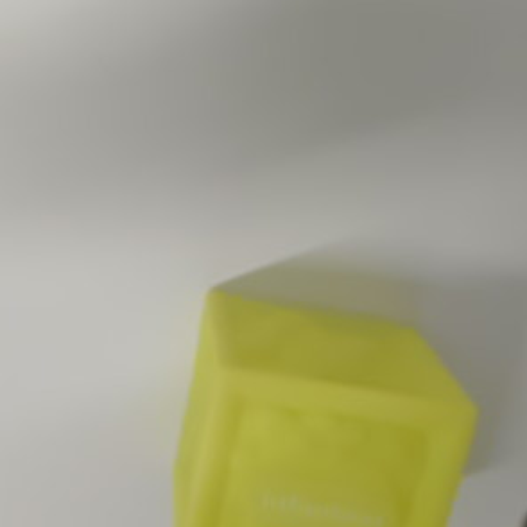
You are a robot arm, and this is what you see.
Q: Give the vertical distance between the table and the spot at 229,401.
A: About 5.2 centimeters
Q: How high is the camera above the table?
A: About 22.5 centimeters
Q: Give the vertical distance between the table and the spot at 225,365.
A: About 4.9 centimeters
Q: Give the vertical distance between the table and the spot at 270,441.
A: About 5.2 centimeters
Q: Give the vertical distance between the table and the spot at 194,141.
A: About 0.0 centimeters
